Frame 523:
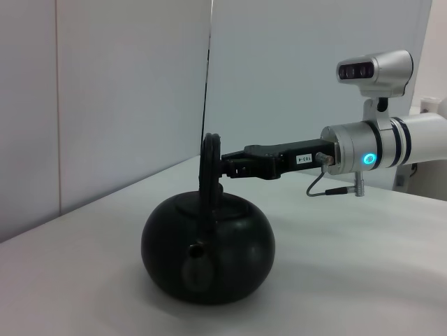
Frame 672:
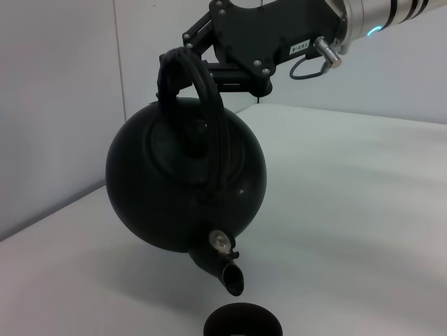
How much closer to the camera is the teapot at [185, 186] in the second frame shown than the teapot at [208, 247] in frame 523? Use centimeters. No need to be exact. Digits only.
8

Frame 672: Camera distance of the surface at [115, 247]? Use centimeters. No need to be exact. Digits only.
42

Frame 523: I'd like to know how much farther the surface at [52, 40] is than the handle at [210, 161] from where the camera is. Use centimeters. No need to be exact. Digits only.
14

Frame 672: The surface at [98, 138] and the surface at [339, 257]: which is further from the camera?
surface at [98, 138]

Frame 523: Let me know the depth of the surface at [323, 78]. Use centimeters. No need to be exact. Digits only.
82

